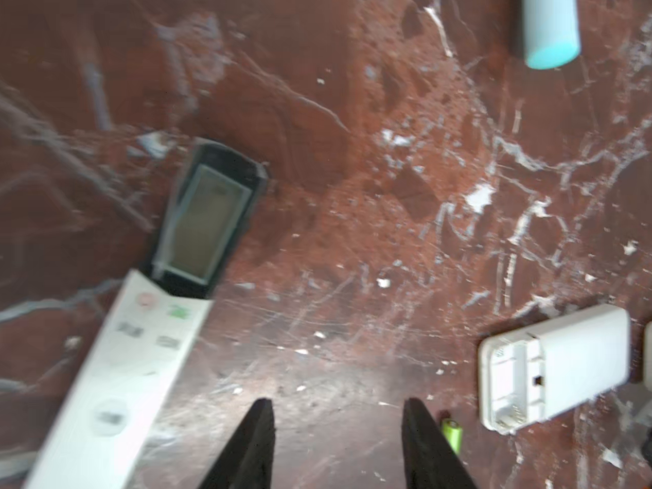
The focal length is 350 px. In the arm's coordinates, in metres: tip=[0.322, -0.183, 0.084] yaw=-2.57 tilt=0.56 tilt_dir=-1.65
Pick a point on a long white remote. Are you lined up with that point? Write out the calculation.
Long white remote: at (125, 369)
Where the gripper would land: (278, 332)
Gap right in the picture ≈ -0.058 m
Gap up in the picture ≈ 0.002 m
Picture right, in the arm's axes = (cos(yaw), sin(yaw)) = (cos(-2.57), sin(-2.57)) = (-0.841, -0.541)
Picture up, in the arm's axes = (-sin(yaw), cos(yaw)) = (0.541, -0.841)
Move = gap right * picture right + gap up * picture up = -0.058 * (-0.841, -0.541) + 0.002 * (0.541, -0.841) = (0.050, 0.030) m
Target = tip + move = (0.322, -0.183) + (0.050, 0.030) = (0.372, -0.153) m
Distance to move = sqrt(0.050^2 + 0.030^2) = 0.058 m
Lined up (within 0.02 m)? 0.058 >= 0.02, so no
